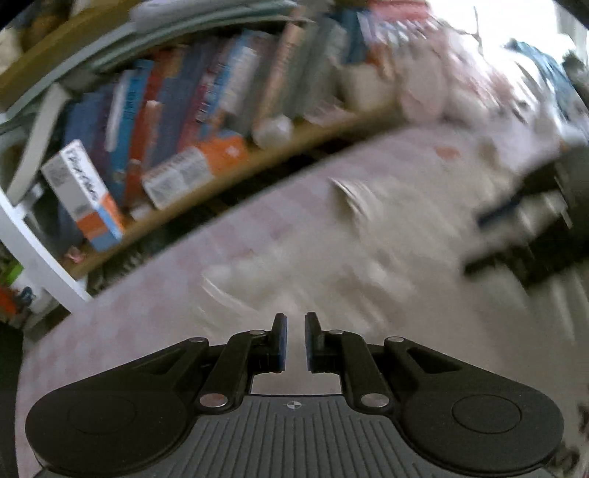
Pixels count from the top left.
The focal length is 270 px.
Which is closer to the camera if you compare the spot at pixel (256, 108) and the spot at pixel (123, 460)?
The spot at pixel (123, 460).
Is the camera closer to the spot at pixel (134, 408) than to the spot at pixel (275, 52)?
Yes.
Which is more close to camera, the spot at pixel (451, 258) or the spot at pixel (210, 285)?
The spot at pixel (451, 258).
